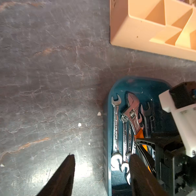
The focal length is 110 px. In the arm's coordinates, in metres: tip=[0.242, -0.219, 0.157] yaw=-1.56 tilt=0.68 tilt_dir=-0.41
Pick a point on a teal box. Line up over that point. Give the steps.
Teal box: at (136, 83)
Where the gripper would land: (81, 132)
Offset right in the image ≈ 0.112 m
Offset up in the image ≈ 0.098 m
Image right, in the arm's axes = (cos(yaw), sin(yaw)) = (cos(-1.56), sin(-1.56)) = (0.011, -1.000)
Image up, in the arm's axes = (-sin(yaw), cos(yaw)) = (1.000, 0.011)
Move = offset right · image right + offset up · image up = 0.112 · (0.011, -1.000) + 0.098 · (1.000, 0.011) = (0.099, -0.111) m
Target = tip + move = (0.242, -0.219) + (0.099, -0.111) = (0.341, -0.330) m
Distance to move = √(0.099² + (-0.111)²) = 0.149 m
Lined up before the move (within 0.02 m)? 0.149 ≥ 0.02, so no
